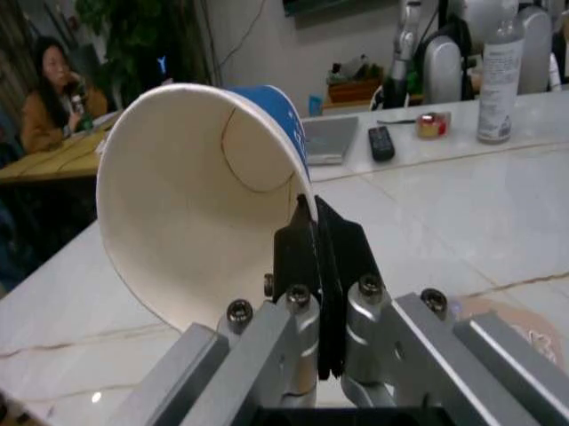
Give the depth of the point at [43, 121] relative to the camera. Give it in mm.

Somewhere near 1796 mm.

what's the real distance the bottle at pixel [499, 76] to the point at [449, 248]
Give it in mm.

Around 283 mm.

What's the spatial distance between the point at [372, 84] and the point at [36, 333]? Give it in mm.

The distance is about 2012 mm.

distance camera the bottle at pixel [499, 76]
Give it in mm.

It's 498 mm away.

